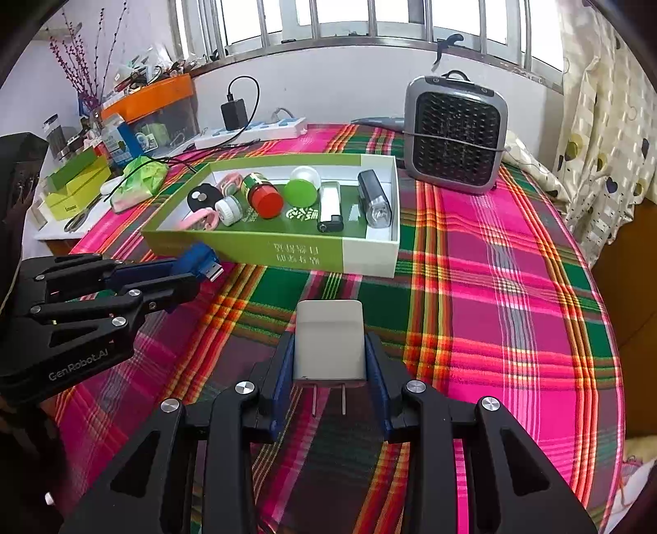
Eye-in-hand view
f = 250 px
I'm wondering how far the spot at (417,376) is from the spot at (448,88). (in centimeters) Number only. 26.1
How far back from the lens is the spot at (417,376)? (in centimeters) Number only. 13.1
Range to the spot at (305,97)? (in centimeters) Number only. 54.2
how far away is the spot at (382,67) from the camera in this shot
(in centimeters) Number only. 44.7
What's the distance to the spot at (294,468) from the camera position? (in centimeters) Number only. 10.2
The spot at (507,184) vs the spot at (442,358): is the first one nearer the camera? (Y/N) N
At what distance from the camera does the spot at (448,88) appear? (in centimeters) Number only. 18.1
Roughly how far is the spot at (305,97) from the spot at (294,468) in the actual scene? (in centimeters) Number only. 71.5
